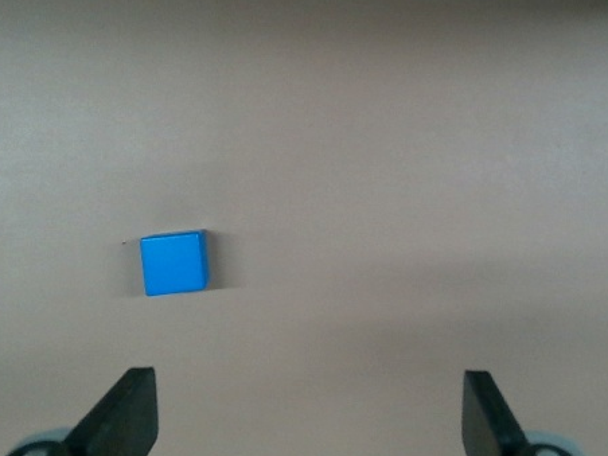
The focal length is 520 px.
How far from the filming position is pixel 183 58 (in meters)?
0.491

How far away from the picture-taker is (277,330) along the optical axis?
516 millimetres

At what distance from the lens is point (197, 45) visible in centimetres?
49.1

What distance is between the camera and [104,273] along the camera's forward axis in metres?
0.498

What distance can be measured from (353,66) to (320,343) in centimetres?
27.5

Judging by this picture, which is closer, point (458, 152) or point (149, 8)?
point (149, 8)

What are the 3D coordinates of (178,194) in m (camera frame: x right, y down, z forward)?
(-0.117, -0.032, 0.499)

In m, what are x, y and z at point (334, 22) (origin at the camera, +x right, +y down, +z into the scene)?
(0.030, -0.203, 0.501)

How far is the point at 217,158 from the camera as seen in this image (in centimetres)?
50.0

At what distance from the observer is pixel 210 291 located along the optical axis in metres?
0.508

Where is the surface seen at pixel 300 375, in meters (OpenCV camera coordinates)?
(-0.002, 0.144, 0.521)

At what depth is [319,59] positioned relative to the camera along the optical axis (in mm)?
502

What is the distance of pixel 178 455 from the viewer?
1.691ft

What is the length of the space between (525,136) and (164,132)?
36.4 cm

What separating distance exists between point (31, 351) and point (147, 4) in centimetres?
33.4

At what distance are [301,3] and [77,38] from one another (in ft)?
0.689

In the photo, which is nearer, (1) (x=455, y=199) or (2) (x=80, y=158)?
(2) (x=80, y=158)

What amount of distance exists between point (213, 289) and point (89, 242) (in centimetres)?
12.0

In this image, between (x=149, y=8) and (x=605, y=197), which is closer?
(x=149, y=8)

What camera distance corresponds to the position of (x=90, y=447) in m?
0.121

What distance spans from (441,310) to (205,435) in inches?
10.24
